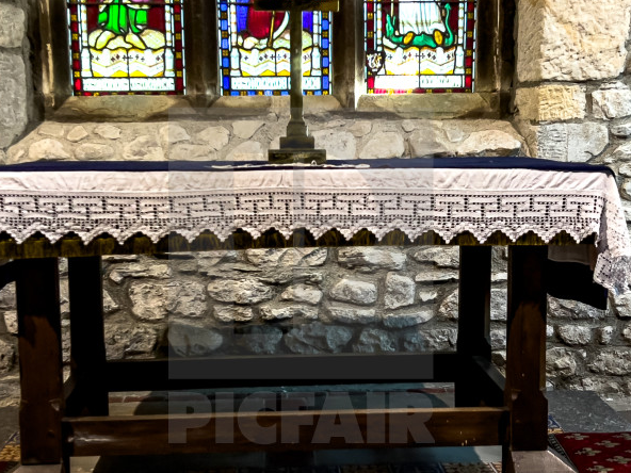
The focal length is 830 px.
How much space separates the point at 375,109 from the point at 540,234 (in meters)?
1.57

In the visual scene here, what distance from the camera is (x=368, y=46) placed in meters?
3.78

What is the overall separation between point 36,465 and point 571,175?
1720 millimetres

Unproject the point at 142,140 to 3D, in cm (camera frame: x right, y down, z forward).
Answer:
(-73, -41, 348)

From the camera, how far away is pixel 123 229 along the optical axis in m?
2.23

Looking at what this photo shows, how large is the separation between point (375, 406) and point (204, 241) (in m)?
1.06

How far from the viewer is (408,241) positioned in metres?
2.34

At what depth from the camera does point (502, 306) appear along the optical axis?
143 inches

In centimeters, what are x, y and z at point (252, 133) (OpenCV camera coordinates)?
(-27, -44, 356)

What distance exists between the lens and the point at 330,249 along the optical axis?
3.51m

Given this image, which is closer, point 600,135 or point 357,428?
point 357,428

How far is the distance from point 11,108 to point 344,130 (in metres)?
1.40

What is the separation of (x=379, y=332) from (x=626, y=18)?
64.7 inches

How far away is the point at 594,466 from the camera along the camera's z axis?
8.33 feet

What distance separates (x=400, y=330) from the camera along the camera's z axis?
3.60m

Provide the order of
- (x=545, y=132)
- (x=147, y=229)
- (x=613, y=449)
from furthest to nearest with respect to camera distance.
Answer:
(x=545, y=132)
(x=613, y=449)
(x=147, y=229)

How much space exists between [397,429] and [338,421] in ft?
0.58

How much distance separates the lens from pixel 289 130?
2566 millimetres

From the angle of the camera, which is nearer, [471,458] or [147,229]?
[147,229]

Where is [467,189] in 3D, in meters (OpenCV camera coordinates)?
(0.42, -0.13, 2.29)

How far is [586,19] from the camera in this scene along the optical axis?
3.37 meters

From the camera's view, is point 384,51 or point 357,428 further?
point 384,51

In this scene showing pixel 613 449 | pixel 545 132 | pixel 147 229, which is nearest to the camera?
pixel 147 229
